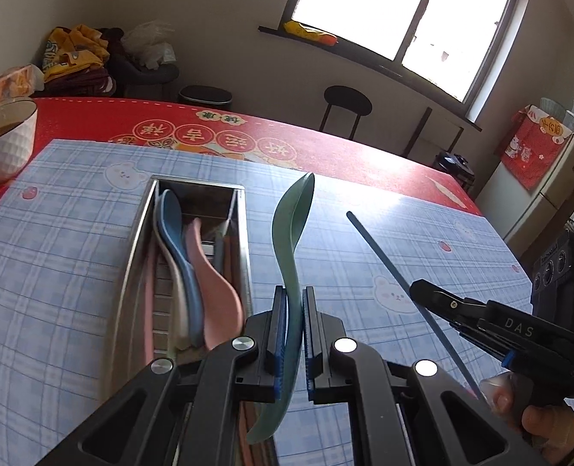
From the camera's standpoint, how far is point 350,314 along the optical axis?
0.786 feet

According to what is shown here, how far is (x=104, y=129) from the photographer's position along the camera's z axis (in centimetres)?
33.5

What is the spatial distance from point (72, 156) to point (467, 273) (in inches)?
24.58

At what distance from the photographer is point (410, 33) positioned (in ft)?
3.437

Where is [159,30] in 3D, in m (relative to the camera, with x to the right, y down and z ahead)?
(-0.472, -0.733, 0.669)

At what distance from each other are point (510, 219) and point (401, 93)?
1126 millimetres

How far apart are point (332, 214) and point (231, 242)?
0.164 metres

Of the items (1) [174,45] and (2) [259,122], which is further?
(1) [174,45]

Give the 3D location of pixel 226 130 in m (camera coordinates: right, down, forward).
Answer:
(-0.109, -0.182, 0.441)

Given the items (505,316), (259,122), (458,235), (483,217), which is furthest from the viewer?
(483,217)

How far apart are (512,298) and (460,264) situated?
0.500 feet

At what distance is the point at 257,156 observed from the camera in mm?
404

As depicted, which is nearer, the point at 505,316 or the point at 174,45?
the point at 505,316

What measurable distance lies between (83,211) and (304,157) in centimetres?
35.8

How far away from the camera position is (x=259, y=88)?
109.0 cm

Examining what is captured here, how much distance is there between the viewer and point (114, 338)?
0.401 ft

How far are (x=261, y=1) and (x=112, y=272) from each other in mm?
1189

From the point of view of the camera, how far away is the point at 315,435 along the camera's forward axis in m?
0.148

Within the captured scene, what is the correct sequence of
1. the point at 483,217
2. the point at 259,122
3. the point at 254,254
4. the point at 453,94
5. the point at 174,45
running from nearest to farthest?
the point at 254,254, the point at 259,122, the point at 483,217, the point at 174,45, the point at 453,94

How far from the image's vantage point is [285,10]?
0.856 meters

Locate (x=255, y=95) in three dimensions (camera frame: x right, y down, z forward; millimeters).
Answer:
(-150, -636, 1112)

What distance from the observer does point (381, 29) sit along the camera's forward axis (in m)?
1.042

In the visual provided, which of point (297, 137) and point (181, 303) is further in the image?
point (297, 137)
